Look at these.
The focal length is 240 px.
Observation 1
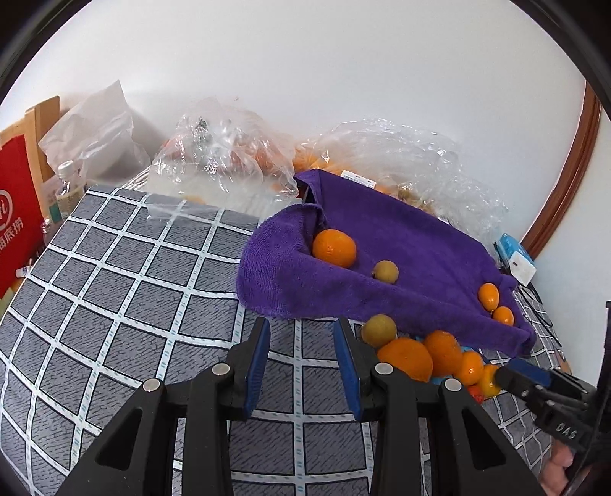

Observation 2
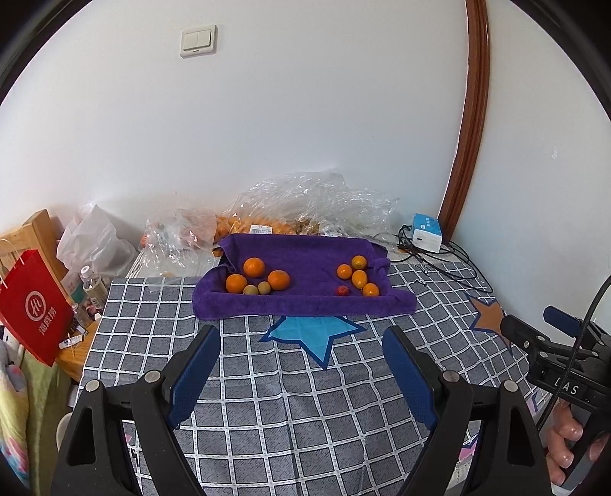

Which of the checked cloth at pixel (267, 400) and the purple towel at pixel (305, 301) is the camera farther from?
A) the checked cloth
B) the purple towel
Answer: B
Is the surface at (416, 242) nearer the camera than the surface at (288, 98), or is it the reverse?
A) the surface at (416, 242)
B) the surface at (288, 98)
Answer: B
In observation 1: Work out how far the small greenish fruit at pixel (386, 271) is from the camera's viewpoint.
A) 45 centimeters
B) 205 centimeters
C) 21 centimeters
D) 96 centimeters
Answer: C
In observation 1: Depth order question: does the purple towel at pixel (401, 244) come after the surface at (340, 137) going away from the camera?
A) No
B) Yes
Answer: A
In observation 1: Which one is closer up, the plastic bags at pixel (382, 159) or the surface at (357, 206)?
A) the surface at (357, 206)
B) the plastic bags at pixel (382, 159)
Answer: A
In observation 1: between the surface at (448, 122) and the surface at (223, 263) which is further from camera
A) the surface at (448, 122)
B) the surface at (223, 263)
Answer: A
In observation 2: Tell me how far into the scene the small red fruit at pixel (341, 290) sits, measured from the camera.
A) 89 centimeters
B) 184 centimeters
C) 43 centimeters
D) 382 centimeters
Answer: C
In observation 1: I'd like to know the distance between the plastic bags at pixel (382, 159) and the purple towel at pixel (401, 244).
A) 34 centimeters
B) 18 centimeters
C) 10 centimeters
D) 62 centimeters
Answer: B
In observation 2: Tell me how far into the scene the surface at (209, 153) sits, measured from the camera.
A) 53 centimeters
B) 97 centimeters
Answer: A
